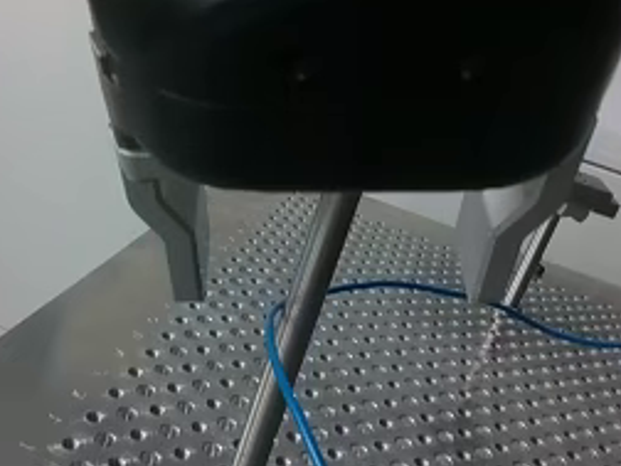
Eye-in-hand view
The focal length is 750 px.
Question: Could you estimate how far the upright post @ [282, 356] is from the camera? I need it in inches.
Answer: 9 in

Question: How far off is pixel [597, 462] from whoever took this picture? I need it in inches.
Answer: 16 in

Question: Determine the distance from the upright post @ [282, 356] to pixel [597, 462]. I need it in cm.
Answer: 24 cm

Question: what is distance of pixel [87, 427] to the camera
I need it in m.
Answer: 0.30 m

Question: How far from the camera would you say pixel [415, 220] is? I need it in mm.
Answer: 692 mm

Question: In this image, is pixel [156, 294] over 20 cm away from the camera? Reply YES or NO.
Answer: YES

